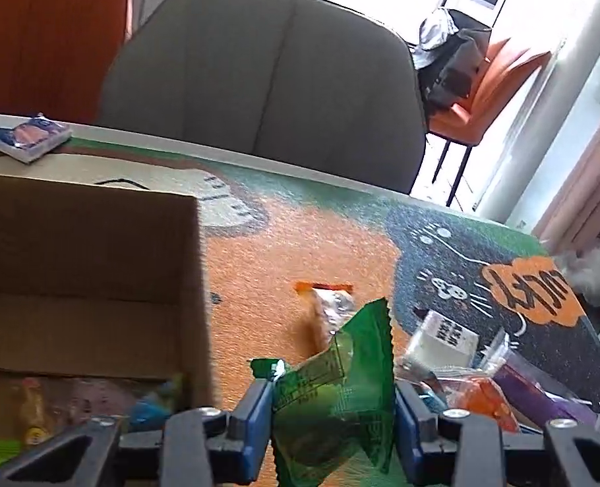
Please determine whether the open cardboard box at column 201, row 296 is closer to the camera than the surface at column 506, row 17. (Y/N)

Y

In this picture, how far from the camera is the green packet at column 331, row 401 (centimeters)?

approximately 13 centimeters

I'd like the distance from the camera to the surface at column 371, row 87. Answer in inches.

approximately 27 inches

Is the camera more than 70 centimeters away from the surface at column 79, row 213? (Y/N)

N

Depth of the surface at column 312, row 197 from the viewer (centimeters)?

approximately 53 centimeters

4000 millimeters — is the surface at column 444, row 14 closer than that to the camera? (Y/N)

Y

